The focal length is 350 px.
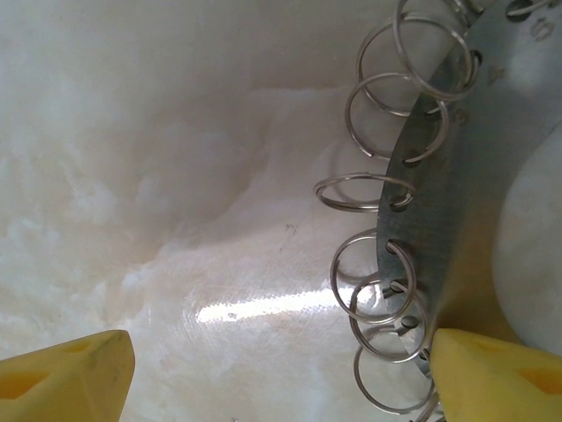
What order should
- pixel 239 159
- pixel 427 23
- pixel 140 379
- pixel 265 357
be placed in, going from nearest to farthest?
pixel 427 23 < pixel 239 159 < pixel 265 357 < pixel 140 379

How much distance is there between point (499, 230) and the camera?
85 millimetres

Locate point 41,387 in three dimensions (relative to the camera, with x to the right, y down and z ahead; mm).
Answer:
(-45, 33, 64)

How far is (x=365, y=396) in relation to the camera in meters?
0.114

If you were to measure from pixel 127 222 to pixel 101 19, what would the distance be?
0.061m

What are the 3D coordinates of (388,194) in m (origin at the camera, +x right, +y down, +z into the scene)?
(0.027, -0.004, 0.089)

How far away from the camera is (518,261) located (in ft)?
0.282

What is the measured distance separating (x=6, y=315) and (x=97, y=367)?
114 mm

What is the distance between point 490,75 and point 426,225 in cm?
3.7

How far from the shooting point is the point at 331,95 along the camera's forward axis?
0.085m

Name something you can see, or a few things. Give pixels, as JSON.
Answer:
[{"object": "keyring", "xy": [461, 167]}]

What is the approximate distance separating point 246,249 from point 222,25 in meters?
0.062

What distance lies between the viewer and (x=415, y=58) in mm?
78

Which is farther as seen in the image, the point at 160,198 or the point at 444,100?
the point at 160,198

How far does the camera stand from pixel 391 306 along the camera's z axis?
10.0 cm

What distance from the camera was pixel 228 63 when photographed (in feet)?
0.293

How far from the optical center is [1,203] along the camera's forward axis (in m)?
0.131

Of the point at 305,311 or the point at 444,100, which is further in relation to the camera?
the point at 305,311
